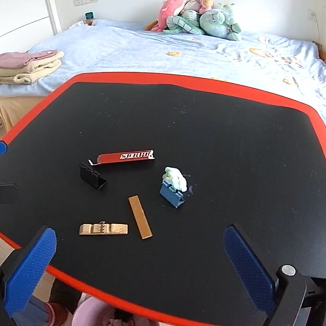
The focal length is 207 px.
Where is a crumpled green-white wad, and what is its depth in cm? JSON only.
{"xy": [174, 178], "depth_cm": 25.9}
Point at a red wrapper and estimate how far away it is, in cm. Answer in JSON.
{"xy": [127, 157], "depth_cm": 30.0}
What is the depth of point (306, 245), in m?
0.181
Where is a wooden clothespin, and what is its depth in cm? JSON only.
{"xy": [103, 229], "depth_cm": 23.2}
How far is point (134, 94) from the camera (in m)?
0.452
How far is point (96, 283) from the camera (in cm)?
19.6
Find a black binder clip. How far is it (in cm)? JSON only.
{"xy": [92, 176], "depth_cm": 27.8}
